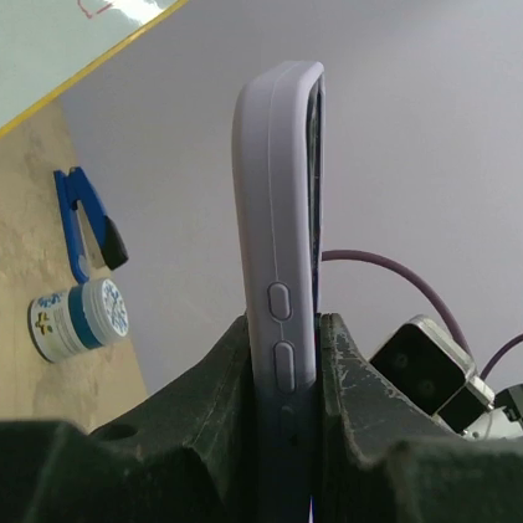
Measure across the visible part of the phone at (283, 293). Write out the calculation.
Real size: about 1.3 cm
Opposite edges: (245, 293), (317, 294)
Size in pixels = sqrt((317 - 245)^2 + (294 - 293)^2) = 72 px
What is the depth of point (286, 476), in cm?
10.0
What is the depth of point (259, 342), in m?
0.095
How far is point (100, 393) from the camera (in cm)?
59.1
